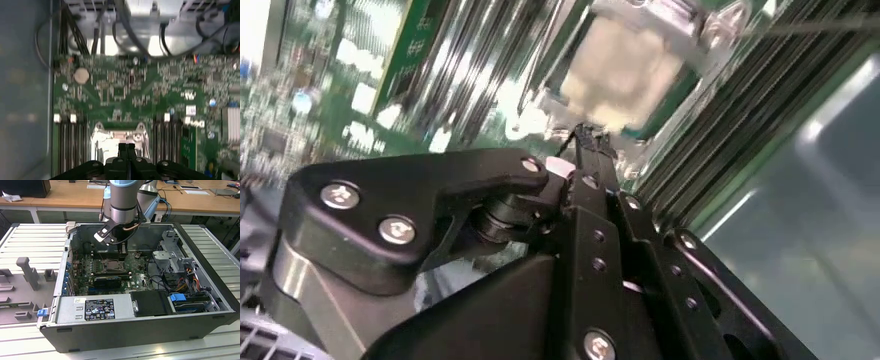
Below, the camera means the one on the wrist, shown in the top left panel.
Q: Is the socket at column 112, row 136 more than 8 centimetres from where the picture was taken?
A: Yes.
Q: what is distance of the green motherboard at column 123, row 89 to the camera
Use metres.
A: 0.200
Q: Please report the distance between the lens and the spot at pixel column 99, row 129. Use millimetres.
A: 195
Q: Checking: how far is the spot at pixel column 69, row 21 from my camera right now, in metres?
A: 0.213
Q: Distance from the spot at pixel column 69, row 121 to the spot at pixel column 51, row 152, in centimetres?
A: 4.9
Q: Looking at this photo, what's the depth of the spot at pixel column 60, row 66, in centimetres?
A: 20.2
